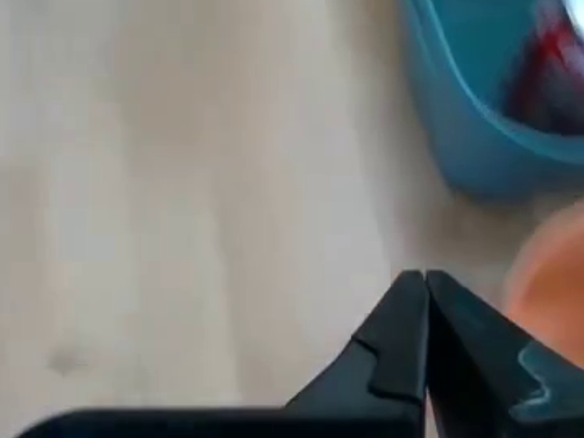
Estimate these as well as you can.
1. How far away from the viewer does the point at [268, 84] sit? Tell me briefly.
The depth of the point at [268, 84] is 0.337 m.
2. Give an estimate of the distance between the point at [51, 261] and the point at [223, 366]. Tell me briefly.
The distance from the point at [51, 261] to the point at [223, 366] is 0.113 m.
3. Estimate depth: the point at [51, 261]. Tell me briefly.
Relative to the camera, the point at [51, 261] sits at a depth of 0.315 m.
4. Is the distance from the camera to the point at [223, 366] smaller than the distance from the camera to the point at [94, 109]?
yes
